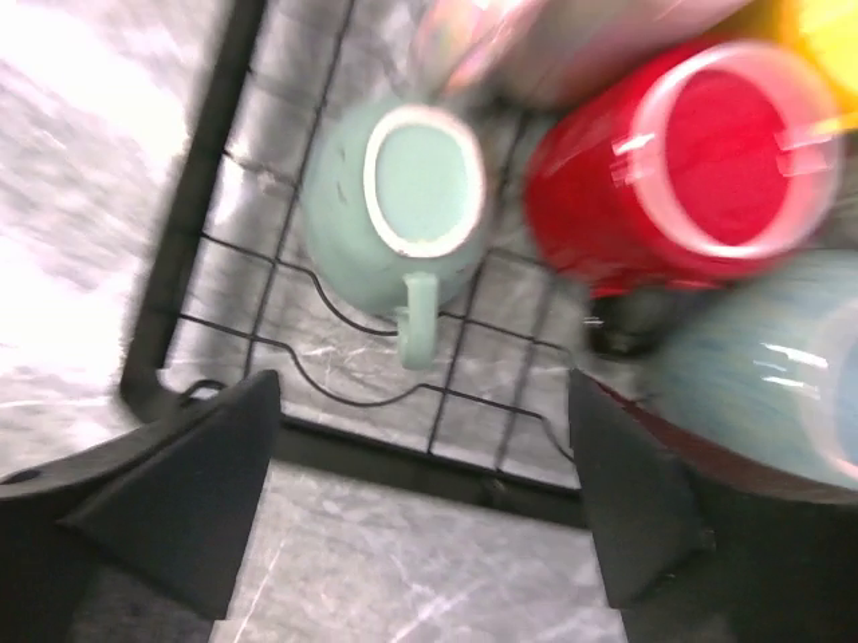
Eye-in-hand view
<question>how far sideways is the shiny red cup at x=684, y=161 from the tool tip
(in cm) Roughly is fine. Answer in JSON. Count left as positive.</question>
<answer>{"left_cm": -9}</answer>
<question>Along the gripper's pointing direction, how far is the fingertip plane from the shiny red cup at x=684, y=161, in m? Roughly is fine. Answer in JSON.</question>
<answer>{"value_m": 0.07}</answer>
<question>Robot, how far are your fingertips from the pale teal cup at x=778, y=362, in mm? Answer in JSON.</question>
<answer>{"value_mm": 138}</answer>
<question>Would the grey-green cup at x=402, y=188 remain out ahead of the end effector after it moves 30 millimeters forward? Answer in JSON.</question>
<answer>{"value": true}</answer>
